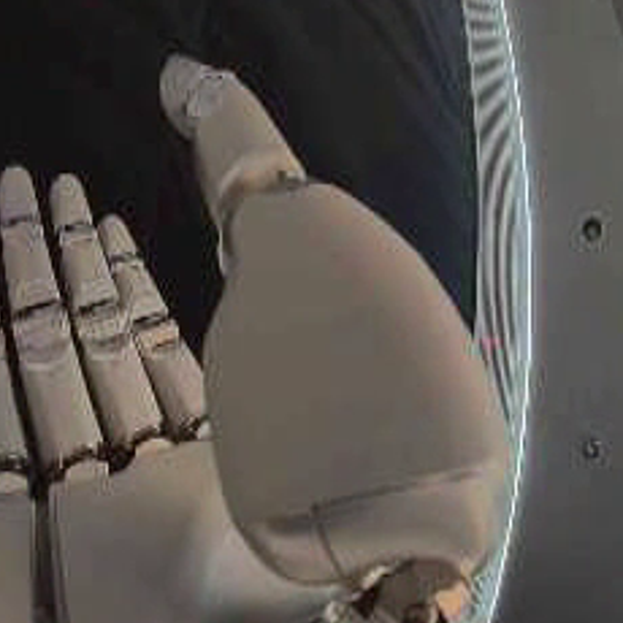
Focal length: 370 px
The depth gap between the spot at column 404, row 106 and the farther spot at column 486, row 1 is 1.4 feet.
The distance separating the spot at column 562, row 234 and the spot at column 551, row 120 is roughly 1.4 feet.
A string stretched from the spot at column 507, row 326 to the spot at column 486, row 1 would measure 4.4 feet.
